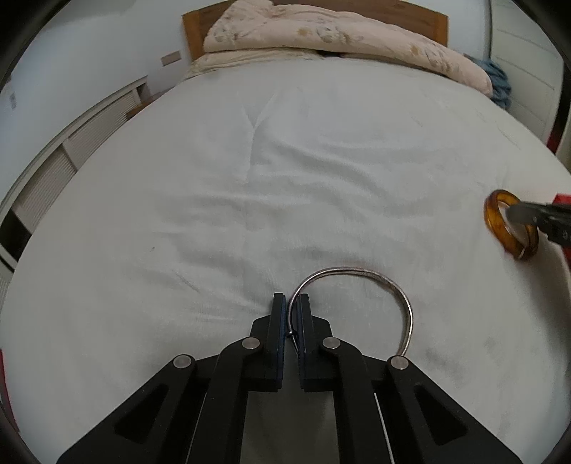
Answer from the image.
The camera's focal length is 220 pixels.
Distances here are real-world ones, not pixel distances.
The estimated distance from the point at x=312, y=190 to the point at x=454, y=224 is 12.2cm.
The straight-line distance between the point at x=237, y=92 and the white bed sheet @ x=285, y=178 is 39.2cm.
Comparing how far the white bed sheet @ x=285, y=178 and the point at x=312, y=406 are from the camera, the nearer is the point at x=312, y=406.
